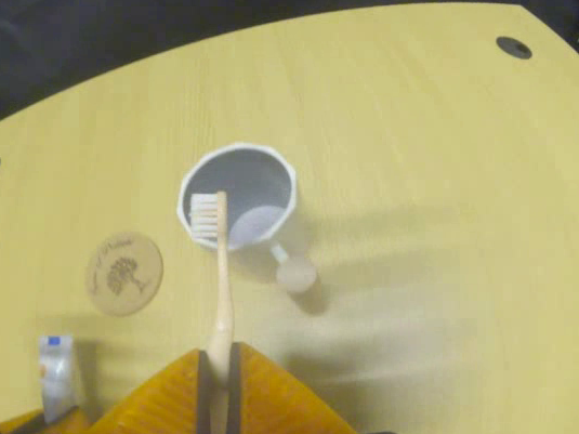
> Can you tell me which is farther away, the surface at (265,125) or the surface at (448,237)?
The surface at (265,125) sits farther back.
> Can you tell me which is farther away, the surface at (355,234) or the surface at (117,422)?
The surface at (355,234) sits farther back.
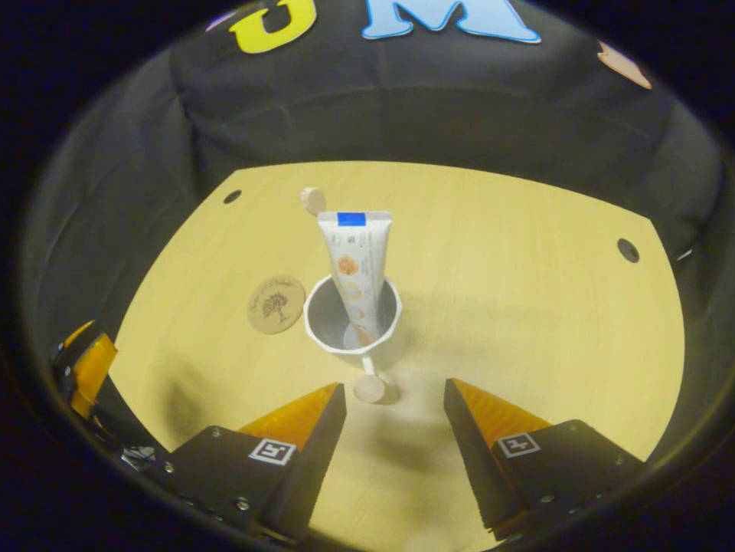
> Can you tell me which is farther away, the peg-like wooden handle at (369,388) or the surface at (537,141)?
The surface at (537,141) sits farther back.
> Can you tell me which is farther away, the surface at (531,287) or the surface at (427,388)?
The surface at (531,287) sits farther back.
